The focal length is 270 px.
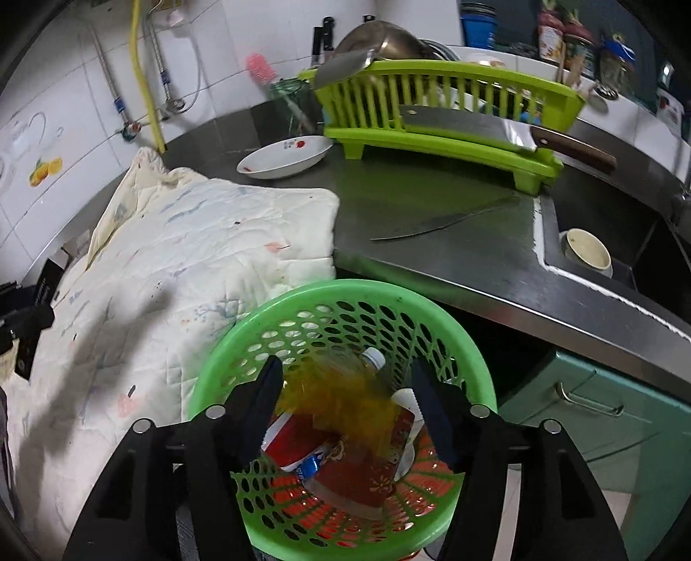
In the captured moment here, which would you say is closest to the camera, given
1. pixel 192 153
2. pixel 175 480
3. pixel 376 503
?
pixel 175 480

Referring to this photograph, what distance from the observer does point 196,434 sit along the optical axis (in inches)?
2.38

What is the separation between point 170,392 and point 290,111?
651 mm

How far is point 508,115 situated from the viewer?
235 mm

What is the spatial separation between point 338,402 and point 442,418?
197 millimetres

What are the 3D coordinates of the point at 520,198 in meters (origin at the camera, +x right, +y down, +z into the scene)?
(0.247, -0.134, 0.297)

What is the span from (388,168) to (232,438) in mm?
414

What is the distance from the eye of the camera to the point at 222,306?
0.807ft

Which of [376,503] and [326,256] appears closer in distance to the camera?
[376,503]

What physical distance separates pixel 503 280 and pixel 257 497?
1.020 feet

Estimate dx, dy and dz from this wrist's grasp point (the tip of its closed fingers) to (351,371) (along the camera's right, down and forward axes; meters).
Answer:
(0.007, 0.052, 0.161)

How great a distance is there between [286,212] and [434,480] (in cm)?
32.7

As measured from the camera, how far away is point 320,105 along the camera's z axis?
21.46 inches

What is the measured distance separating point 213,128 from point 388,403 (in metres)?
0.800

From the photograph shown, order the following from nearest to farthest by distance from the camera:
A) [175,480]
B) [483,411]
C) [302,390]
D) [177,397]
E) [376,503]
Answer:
[175,480] < [483,411] < [376,503] < [177,397] < [302,390]

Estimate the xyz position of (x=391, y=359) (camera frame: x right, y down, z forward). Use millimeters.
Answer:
(60, 85, 330)

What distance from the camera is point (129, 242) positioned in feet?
1.251

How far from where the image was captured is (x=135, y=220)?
44.9cm

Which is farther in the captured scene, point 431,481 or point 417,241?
point 417,241

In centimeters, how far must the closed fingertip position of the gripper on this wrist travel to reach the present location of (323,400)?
15.3

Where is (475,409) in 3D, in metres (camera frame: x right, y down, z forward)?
(0.044, 0.040, 0.076)

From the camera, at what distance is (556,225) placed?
0.816 ft

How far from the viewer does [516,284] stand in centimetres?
21.0

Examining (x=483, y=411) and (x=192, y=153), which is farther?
(x=192, y=153)

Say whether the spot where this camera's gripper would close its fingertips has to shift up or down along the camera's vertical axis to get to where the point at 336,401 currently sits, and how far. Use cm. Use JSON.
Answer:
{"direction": "down", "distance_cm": 7.6}

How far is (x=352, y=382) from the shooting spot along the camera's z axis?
27.8cm

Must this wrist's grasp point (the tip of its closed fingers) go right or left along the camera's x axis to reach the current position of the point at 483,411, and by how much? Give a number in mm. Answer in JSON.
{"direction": "right", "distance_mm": 45}
